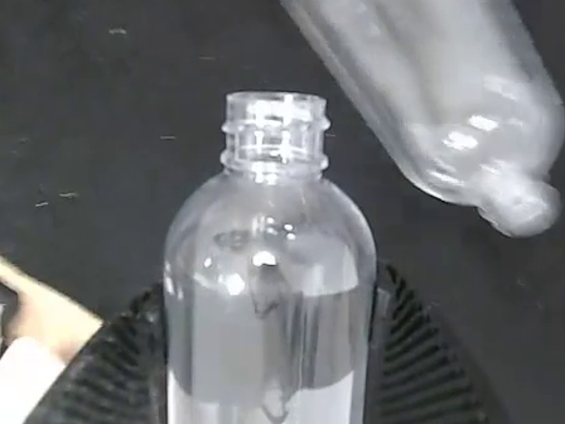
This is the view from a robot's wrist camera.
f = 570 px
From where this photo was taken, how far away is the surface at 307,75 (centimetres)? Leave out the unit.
17
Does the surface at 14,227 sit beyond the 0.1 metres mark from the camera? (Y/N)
Y.
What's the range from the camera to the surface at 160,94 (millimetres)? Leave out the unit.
175
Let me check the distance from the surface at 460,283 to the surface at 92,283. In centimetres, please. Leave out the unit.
13
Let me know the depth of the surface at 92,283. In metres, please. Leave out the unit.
0.20
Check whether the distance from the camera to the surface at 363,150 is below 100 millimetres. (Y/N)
N.
